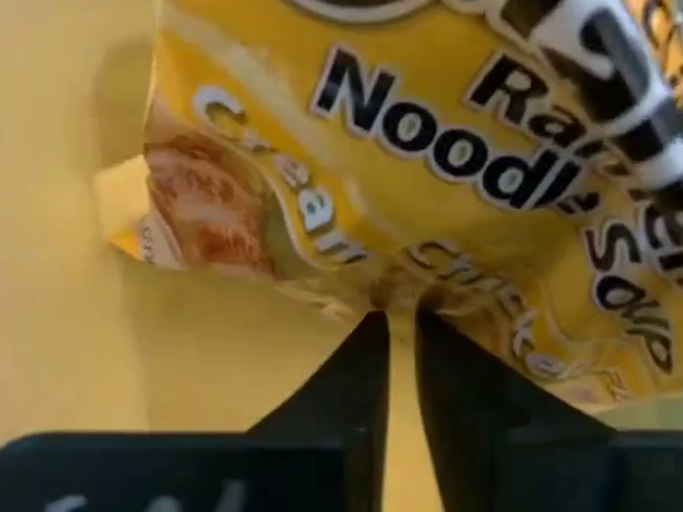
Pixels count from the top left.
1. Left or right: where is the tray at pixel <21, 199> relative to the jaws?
Left
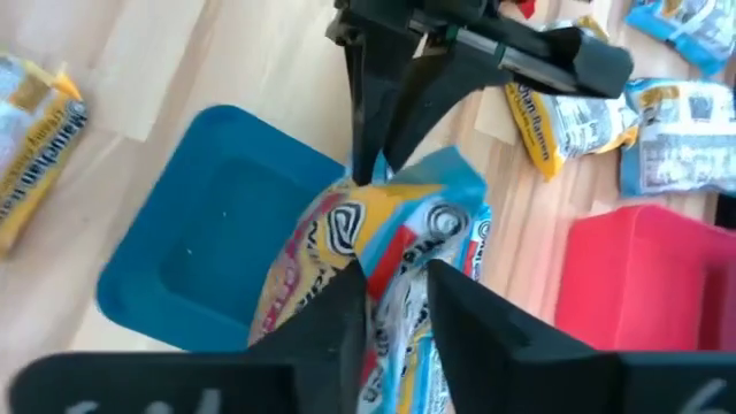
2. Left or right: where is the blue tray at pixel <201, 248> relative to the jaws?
Left
